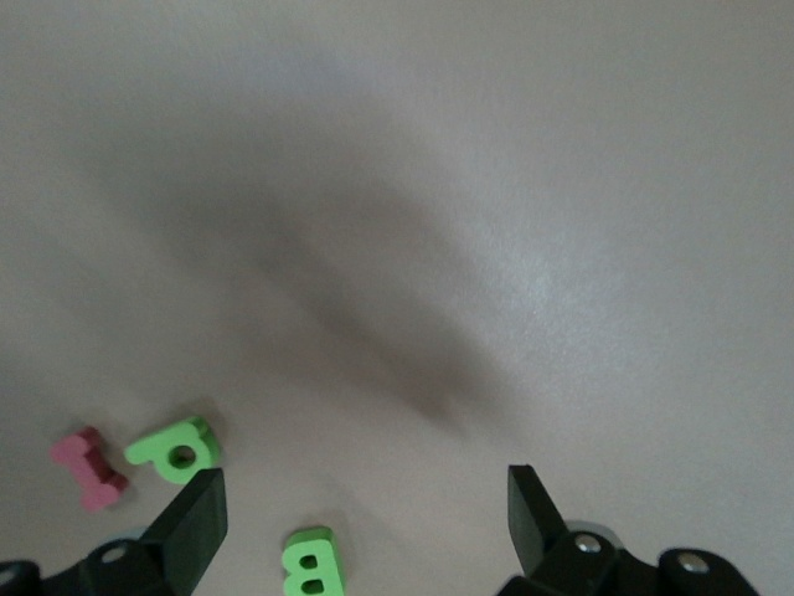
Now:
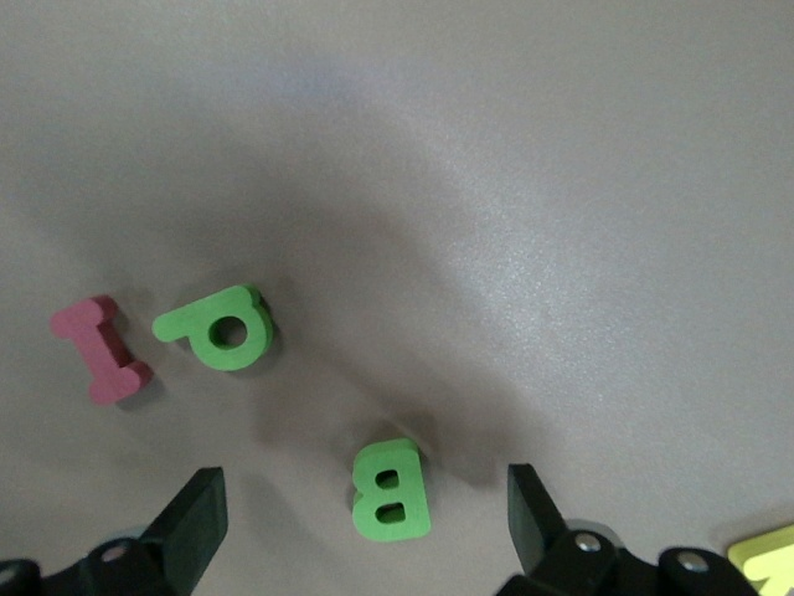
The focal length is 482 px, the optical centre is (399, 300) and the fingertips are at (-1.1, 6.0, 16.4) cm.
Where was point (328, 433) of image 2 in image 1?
[264, 524]
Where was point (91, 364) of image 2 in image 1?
[80, 481]
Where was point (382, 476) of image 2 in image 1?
[305, 559]
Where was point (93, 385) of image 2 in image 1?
[82, 496]
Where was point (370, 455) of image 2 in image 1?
[294, 543]
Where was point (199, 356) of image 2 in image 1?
[161, 474]
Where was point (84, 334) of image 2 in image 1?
[74, 460]
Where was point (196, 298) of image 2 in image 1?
[158, 428]
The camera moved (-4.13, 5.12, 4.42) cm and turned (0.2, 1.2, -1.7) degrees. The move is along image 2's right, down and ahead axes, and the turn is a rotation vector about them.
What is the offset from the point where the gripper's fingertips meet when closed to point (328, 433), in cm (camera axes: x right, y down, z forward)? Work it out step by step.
Match in image 1: (264, 524)
Lens distortion: small
Without the rotation = (264, 524) rotated by (-0.2, -1.2, 1.7) degrees = (246, 523)
Disparity in y = 523 - 433 = 90 px
Pixels from centre = 523 - 300 = 223 px
Depth = (focal length · move down - pixels from centre · move ahead) / disparity = (482 · 5.12 - 223 · 4.42) / 90 = (2467.84 - 985.66) / 90 = 1482.18 / 90 = 16.5 cm
Right of the camera = (x - centre x) · depth / focal length = (328 - 399) · 16.5 / 482 = -2.4 cm
Down from the camera = (y - centre y) · depth / focal length = (433 - 300) · 16.5 / 482 = 4.6 cm
Offset = (right, down, depth) - fingertips = (-2.4, 4.6, 16.5) - (-1.1, 6.0, 16.4) = (-1.3, -1.4, 0.1) cm
Would closing now pinch that exact spot? maybe
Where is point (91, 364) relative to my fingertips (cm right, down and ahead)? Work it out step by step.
Match in image 1: (80, 481)
Lens distortion: small
Without the rotation = (80, 481) rotated by (-0.2, -1.2, 1.7) degrees = (59, 476)
Disparity in y = 476 - 364 = 112 px
Pixels from centre = 476 - 300 = 176 px
Depth = (focal length · move down - pixels from centre · move ahead) / disparity = (482 · 5.12 - 176 · 4.42) / 112 = (2467.84 - 777.92) / 112 = 1689.92 / 112 = 15.1 cm
Right of the camera ≈ -9.8 cm
Down from the camera ≈ 2.0 cm
Offset = (right, down, depth) - fingertips = (-9.8, 2.0, 15.1) - (-1.1, 6.0, 16.4) = (-8.7, -4.0, -1.3) cm
Would closing now pinch that exact spot? no
